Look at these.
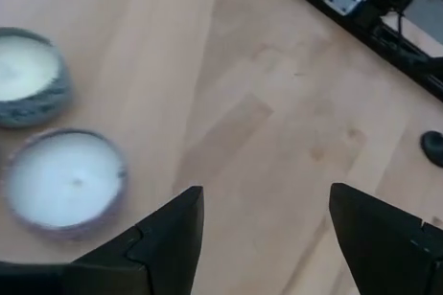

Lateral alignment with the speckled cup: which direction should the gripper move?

left

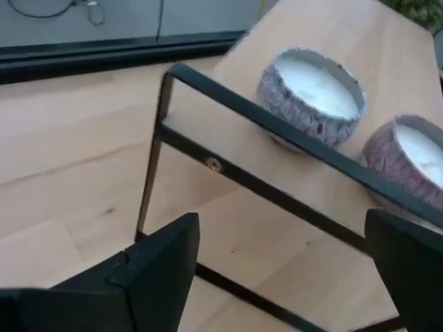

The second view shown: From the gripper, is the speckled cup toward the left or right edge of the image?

right

